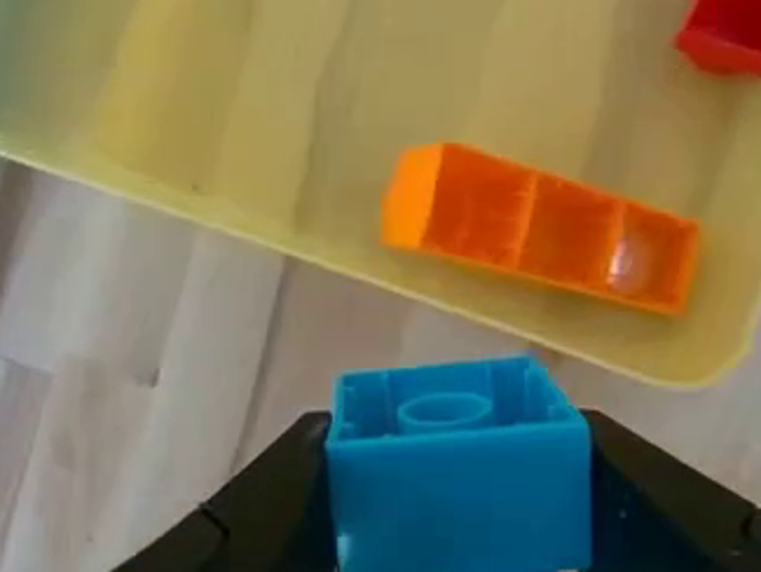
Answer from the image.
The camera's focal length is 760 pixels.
> Can you confirm whether the orange block at [542, 228] is wider than 6 cm? True or false?
false
> From the blue block at [460, 474], in which camera directions and by how much does the orange block at [542, 228] lie? Left/right, up/down, forward/back please. Use centimetres.
right by 3.8 cm, up by 4.3 cm and forward by 13.7 cm
